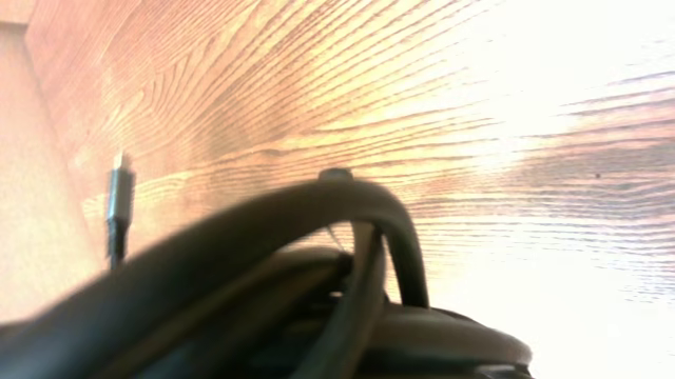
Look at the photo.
Depth estimate for the surface at x=533, y=293, please.
Answer:
Estimated at 0.219m.
camera to the surface at x=468, y=307 distance pls
Answer:
It's 0.249m away.
Guess how far the surface at x=630, y=200 is from the lens.
Answer:
It's about 0.177m away.
Work out how far the surface at x=484, y=141 is from the camera's viewpoint.
Answer:
0.214m from the camera.
